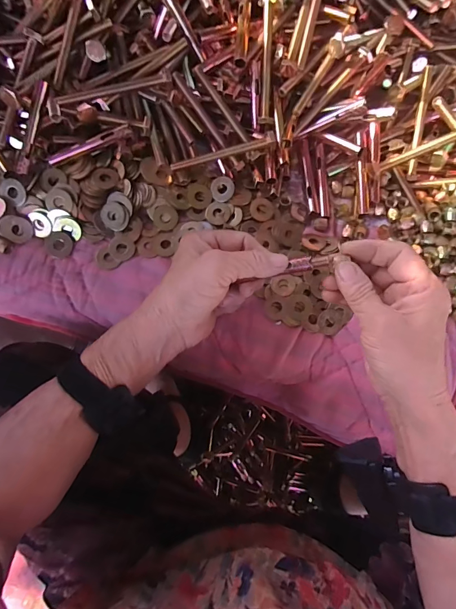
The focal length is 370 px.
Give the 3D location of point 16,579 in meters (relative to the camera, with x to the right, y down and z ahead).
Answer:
(-0.417, 0.545, 0.731)

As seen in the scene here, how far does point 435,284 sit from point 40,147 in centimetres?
36.2

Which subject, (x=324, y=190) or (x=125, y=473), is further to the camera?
(x=324, y=190)

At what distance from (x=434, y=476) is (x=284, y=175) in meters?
0.302

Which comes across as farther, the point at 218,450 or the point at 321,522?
the point at 218,450

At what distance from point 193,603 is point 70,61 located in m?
0.498

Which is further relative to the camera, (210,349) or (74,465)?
(210,349)

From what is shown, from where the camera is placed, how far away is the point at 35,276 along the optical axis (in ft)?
1.146

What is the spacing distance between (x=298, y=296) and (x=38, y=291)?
0.805 feet

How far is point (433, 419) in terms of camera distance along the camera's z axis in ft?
0.797

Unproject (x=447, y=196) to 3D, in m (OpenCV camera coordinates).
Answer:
(0.223, -0.108, 0.365)

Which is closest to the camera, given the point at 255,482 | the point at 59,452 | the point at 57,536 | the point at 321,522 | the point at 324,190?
the point at 59,452

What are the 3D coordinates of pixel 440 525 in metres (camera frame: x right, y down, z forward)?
(0.150, 0.156, 0.250)

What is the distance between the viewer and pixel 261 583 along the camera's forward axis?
293 mm

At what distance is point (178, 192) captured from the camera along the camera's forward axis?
376 millimetres

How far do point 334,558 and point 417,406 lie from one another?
0.753 ft

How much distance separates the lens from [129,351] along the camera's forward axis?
0.268m

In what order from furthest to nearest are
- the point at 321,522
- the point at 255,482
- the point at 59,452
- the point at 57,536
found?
the point at 255,482 → the point at 321,522 → the point at 57,536 → the point at 59,452

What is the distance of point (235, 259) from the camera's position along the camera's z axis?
0.855 ft

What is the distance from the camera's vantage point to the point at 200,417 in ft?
2.468

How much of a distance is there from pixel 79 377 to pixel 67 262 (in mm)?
133

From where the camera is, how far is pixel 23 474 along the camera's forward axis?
0.819 feet

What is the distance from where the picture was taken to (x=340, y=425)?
0.382 m
